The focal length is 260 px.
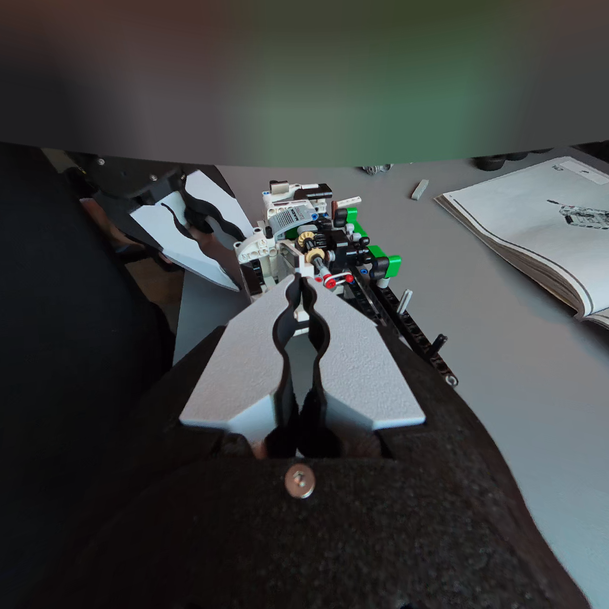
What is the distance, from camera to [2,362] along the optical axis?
0.124m

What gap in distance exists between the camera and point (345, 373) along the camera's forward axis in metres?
0.077

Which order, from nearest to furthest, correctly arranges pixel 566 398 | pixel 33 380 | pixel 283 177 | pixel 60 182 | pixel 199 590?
pixel 199 590 < pixel 33 380 < pixel 566 398 < pixel 60 182 < pixel 283 177

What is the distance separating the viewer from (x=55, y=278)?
0.164 m

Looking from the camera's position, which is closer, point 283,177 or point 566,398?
point 566,398

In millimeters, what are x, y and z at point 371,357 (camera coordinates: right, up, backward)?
(22, -17, -83)

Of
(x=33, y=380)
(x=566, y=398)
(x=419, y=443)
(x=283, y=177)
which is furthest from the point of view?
(x=283, y=177)

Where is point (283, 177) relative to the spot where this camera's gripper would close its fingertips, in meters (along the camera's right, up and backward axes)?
(-0.032, 0.181, -0.242)

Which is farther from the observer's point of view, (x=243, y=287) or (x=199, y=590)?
(x=243, y=287)

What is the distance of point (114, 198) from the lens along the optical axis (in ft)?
0.661

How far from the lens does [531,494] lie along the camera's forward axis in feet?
0.494

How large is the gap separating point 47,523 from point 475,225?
1.347 feet

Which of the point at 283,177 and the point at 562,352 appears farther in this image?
the point at 283,177

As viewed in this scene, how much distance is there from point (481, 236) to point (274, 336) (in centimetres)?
27.7

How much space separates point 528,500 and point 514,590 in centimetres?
16.6

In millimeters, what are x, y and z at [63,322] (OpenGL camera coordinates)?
(-152, -11, -162)

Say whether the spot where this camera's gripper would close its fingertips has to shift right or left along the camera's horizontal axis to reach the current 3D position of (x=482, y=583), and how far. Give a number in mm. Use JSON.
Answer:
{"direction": "right", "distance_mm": 27}

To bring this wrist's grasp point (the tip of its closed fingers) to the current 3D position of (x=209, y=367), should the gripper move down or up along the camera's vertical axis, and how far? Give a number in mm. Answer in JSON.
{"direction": "down", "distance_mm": 35}

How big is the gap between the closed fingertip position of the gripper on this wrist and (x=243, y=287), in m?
0.140

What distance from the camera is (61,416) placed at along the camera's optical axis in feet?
0.483

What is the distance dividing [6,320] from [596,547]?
1.080ft

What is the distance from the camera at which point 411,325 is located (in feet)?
0.525

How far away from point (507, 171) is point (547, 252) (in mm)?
169

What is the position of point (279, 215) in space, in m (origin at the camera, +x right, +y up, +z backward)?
(-0.020, 0.072, -0.208)

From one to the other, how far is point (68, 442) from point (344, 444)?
0.566ft

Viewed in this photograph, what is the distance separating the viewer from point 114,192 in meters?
0.199

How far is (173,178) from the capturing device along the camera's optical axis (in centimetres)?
22.1
